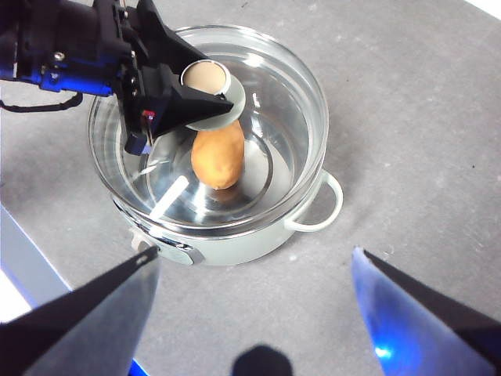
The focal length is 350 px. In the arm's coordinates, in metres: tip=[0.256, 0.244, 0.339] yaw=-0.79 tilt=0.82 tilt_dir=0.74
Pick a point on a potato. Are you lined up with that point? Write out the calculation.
Potato: at (218, 149)
Spot straight below the gripper: (241, 325)
Offset right in the picture: about -0.033 m
Offset up in the picture: about 0.179 m
Picture right, in the arm's axes = (cos(yaw), sin(yaw)) = (cos(-0.79), sin(-0.79)) = (0.704, -0.710)
Picture up, in the arm's axes = (-sin(yaw), cos(yaw)) = (0.710, 0.704)
Move = offset right * picture right + offset up * picture up = -0.033 * (0.704, -0.710) + 0.179 * (0.710, 0.704) = (0.104, 0.149) m
New position = tip + move = (0.256, 0.244) + (0.104, 0.149) = (0.360, 0.393) m
Distance to move = sqrt(0.104^2 + 0.149^2) = 0.182 m
Lined up (within 0.02 m)? 0.182 >= 0.02, so no
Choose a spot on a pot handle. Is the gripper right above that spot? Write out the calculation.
Pot handle: at (290, 222)
Spot straight below the gripper: (241, 325)
Offset right in the picture: about 0.046 m
Offset up in the picture: about 0.087 m
Picture right, in the arm's axes = (cos(yaw), sin(yaw)) = (cos(-0.79), sin(-0.79)) = (0.704, -0.710)
Picture up, in the arm's axes = (-sin(yaw), cos(yaw)) = (0.710, 0.704)
Move = offset right * picture right + offset up * picture up = 0.046 * (0.704, -0.710) + 0.087 * (0.710, 0.704) = (0.094, 0.029) m
New position = tip + move = (0.256, 0.244) + (0.094, 0.029) = (0.350, 0.273) m
Distance to move = sqrt(0.094^2 + 0.029^2) = 0.098 m
Lined up (within 0.02 m)? 0.098 >= 0.02, so no
